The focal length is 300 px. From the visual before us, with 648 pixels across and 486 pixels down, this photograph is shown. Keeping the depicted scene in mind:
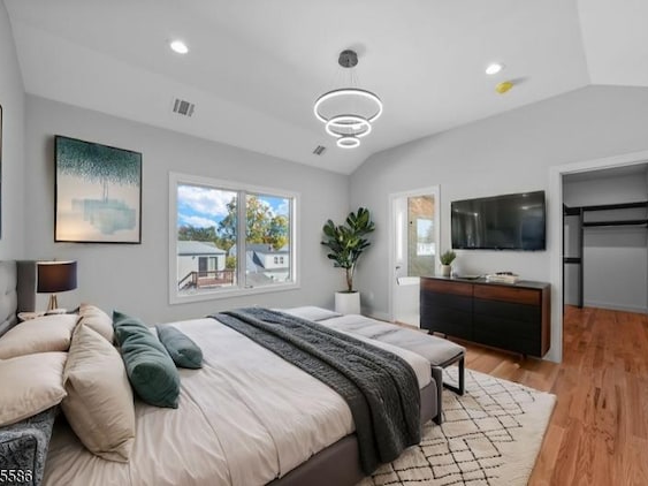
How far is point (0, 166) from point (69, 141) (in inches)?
46.7

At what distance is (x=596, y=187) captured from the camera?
552 cm

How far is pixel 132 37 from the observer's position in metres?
2.67

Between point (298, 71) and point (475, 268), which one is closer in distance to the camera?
point (298, 71)

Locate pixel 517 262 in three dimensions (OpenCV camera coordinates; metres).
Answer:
(2.45, 0.24, 3.64)

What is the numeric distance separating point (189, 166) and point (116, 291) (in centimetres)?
173

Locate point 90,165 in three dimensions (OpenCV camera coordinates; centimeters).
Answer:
(-244, -82, 327)

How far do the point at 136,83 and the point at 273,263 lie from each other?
2903 mm

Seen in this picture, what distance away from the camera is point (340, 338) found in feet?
7.52

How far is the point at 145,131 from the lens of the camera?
3659mm

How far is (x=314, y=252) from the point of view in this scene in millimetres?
5362

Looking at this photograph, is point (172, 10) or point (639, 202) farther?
point (639, 202)

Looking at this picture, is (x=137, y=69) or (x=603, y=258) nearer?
(x=137, y=69)

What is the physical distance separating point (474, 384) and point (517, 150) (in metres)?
2.82

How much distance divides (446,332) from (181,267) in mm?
3616

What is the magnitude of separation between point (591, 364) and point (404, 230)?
117 inches

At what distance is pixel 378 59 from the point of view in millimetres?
2810

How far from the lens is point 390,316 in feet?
16.9

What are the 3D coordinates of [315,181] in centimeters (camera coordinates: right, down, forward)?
(-12, -110, 537)

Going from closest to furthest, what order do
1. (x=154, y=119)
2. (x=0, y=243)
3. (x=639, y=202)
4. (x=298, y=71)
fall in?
1. (x=0, y=243)
2. (x=298, y=71)
3. (x=154, y=119)
4. (x=639, y=202)

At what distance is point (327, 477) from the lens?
139 centimetres

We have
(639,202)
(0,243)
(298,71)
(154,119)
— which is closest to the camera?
(0,243)

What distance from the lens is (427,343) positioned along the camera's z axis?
7.97 feet
